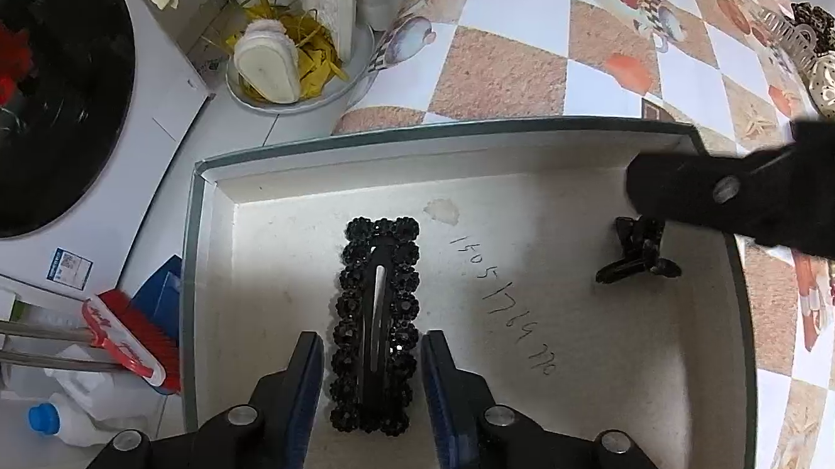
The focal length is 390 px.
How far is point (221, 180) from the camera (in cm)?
14.2
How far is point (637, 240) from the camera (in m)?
0.126
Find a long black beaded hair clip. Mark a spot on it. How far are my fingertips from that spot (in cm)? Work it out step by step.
Where the fingertips would meet: at (372, 343), depth ≈ 13.1 cm
Long black beaded hair clip: at (373, 362), depth ≈ 13.0 cm
Ahead = object depth − fingertip depth = 13.0 − 13.1 = -0.1 cm
Right of the fingertips ≈ 0.1 cm
Down from the fingertips ≈ 0.7 cm
Straight-line distance = √(ahead² + right² + down²) = √((-0.1)² + 0.1² + 0.7²) = 0.7 cm
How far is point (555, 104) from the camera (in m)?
0.169
